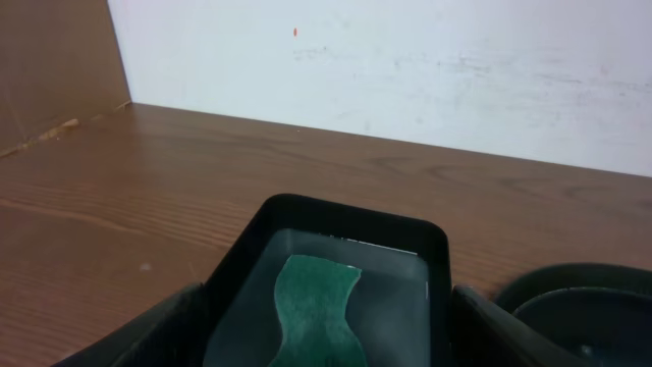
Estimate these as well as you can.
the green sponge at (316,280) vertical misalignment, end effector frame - down by 12.1 cm
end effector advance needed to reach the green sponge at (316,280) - 14.1 cm
